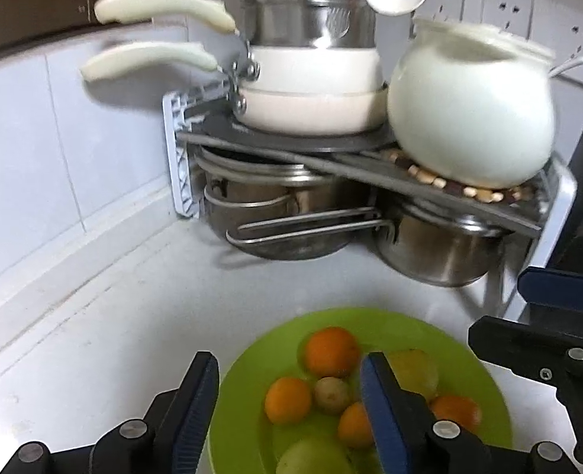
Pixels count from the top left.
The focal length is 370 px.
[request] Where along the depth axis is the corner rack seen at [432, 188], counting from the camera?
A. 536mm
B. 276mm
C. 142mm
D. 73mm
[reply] B.
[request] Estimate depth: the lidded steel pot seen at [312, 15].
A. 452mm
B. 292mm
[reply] B.
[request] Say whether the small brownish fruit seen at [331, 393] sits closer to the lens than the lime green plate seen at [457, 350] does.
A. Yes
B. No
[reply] A.
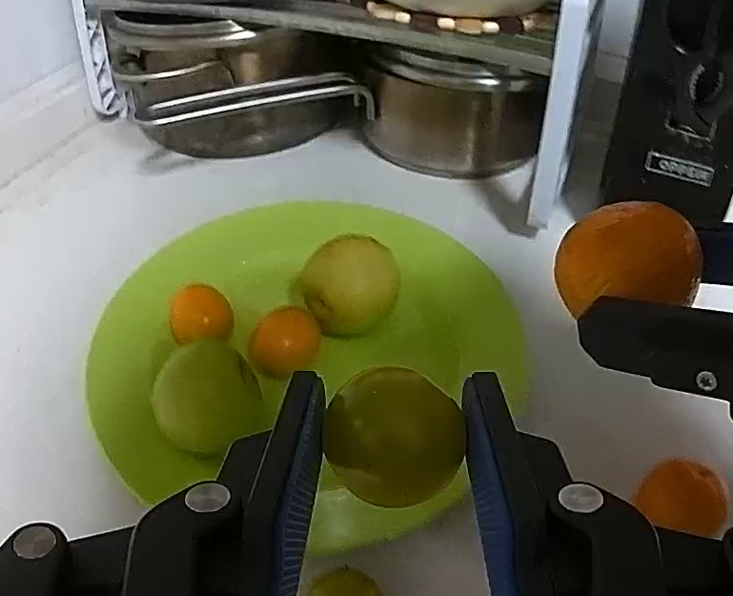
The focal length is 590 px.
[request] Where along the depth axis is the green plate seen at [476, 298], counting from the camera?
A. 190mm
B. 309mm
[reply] B.
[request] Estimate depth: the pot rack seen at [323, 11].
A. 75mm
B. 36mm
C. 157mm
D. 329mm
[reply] D.
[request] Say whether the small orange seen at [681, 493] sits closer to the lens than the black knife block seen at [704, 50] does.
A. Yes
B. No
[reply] A.
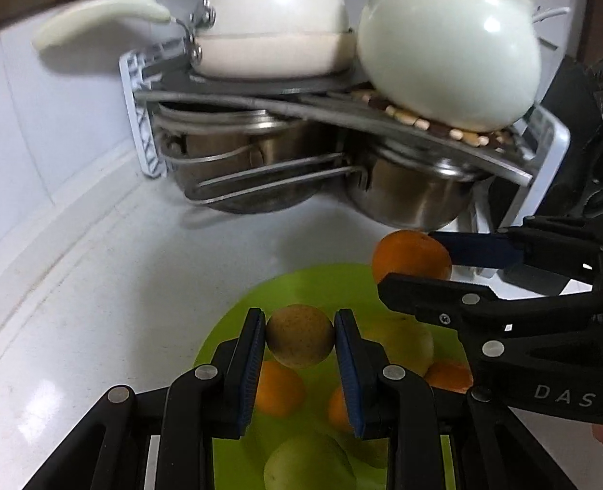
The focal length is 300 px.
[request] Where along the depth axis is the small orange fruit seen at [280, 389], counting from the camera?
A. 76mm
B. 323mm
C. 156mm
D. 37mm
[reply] C.
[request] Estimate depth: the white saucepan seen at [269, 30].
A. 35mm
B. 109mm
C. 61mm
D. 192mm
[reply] D.
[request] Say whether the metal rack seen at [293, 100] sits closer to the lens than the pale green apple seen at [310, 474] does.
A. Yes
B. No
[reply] B.
